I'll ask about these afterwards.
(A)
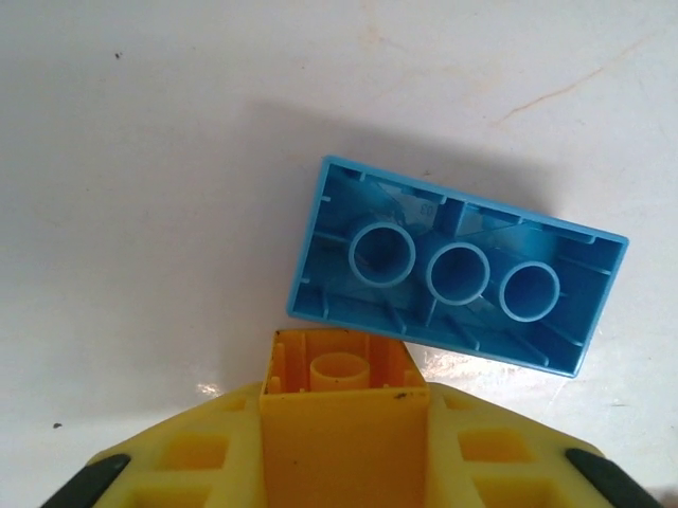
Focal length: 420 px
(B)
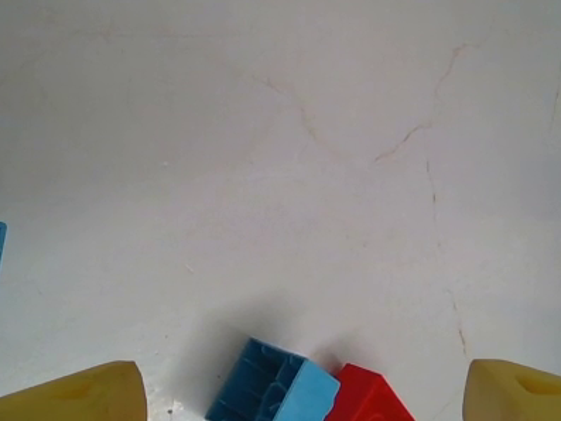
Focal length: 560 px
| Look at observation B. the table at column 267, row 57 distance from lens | 206 millimetres |
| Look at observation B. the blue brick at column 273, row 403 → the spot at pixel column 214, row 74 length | 114 millimetres |
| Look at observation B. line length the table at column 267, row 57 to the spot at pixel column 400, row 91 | 75 millimetres |
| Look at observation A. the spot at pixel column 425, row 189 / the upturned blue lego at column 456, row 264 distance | 19 millimetres |
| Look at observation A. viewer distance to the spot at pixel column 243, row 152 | 96 millimetres |
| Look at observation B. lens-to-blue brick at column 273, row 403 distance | 188 millimetres |
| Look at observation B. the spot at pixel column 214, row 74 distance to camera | 192 millimetres |
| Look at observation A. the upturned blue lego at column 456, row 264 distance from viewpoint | 88 millimetres |
